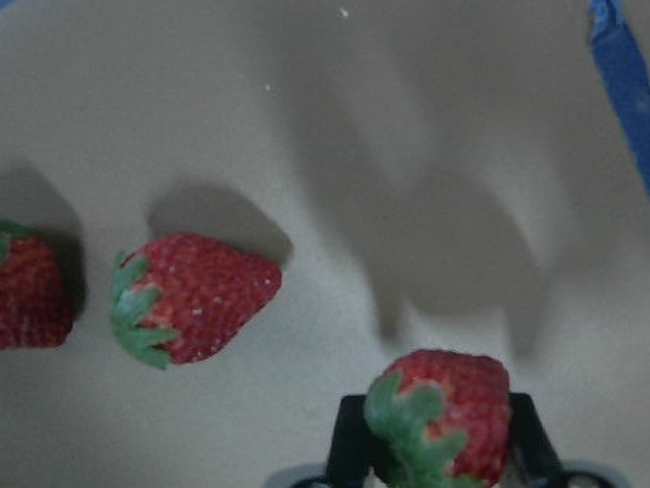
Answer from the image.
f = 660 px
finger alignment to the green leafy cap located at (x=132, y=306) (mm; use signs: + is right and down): [-68, -35]
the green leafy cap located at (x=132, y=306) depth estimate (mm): 145
